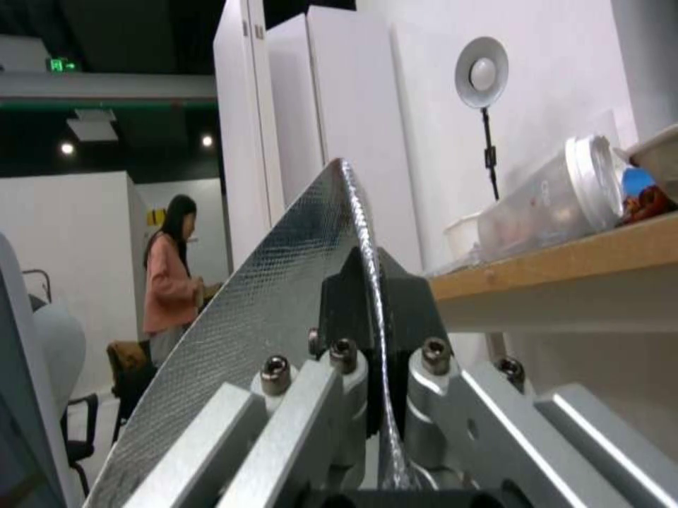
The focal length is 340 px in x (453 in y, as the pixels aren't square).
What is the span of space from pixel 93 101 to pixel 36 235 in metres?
1.363

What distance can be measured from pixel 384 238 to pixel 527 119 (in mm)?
656

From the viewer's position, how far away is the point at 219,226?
574.2cm

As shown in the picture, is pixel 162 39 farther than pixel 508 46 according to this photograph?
Yes

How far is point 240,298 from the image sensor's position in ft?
0.578

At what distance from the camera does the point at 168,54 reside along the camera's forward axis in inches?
164.48

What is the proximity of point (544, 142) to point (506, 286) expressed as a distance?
849 millimetres

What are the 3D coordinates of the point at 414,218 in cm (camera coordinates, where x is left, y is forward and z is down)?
(-34.9, 162.2, -13.5)

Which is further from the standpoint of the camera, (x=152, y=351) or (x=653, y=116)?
(x=152, y=351)

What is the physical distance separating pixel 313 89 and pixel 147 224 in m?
3.034

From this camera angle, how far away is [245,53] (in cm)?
128.9

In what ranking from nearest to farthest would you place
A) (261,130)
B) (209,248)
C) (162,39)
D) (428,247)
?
(261,130) → (428,247) → (162,39) → (209,248)

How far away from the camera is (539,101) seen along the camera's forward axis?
1.000m

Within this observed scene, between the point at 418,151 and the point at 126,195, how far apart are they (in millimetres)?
2967

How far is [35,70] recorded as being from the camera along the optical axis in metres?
3.558

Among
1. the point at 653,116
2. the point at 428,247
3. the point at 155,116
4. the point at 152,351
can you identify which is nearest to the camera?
the point at 653,116

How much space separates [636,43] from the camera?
813 millimetres

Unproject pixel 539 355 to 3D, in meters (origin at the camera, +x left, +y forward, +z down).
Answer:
(-0.621, 1.073, 0.233)

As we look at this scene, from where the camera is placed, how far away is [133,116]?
15.407 feet

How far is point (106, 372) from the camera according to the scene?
3025 millimetres

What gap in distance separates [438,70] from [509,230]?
1.126 metres

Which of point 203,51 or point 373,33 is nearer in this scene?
point 373,33

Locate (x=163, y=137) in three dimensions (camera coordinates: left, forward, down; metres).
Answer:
(2.740, 5.294, -1.382)
